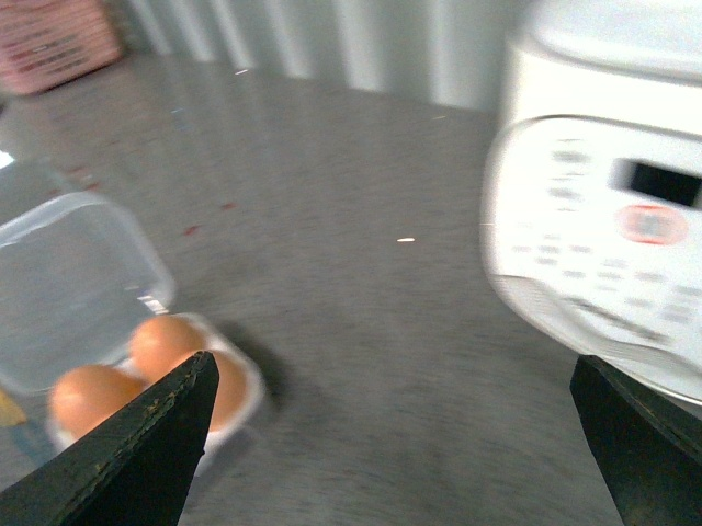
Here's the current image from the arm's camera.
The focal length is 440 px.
* **end effector tip to the egg seen at (89, 393) distance:** 22.3 centimetres
